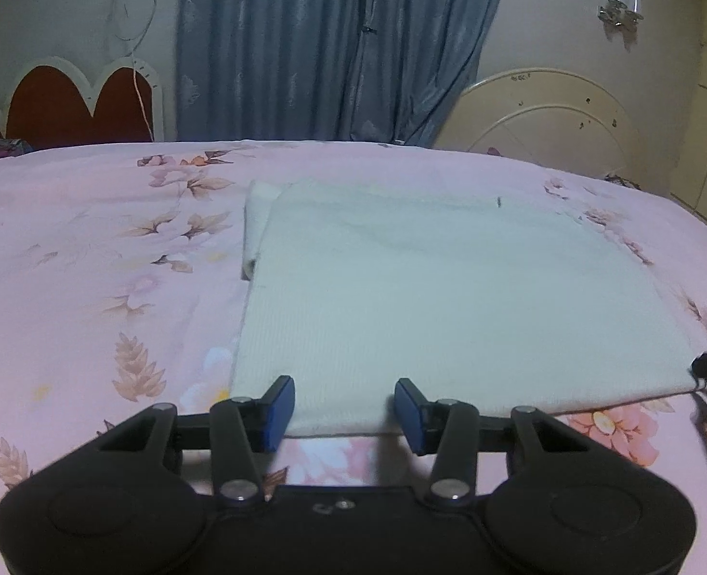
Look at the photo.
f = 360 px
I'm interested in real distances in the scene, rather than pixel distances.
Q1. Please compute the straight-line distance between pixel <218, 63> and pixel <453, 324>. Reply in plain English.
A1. Close to 1545 millimeters.

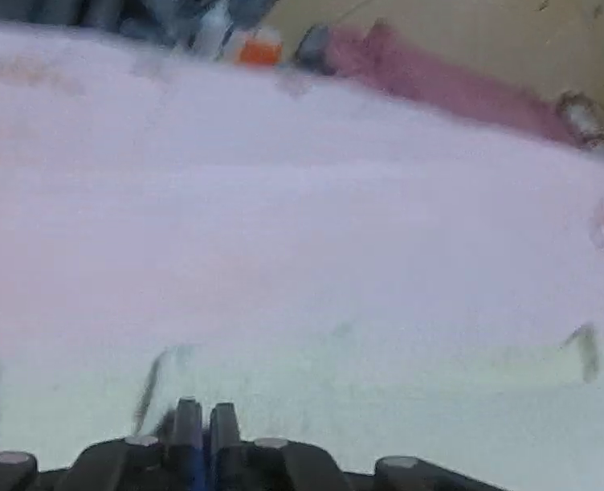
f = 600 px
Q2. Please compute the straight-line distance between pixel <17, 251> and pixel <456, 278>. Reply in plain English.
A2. Close to 207 millimeters.

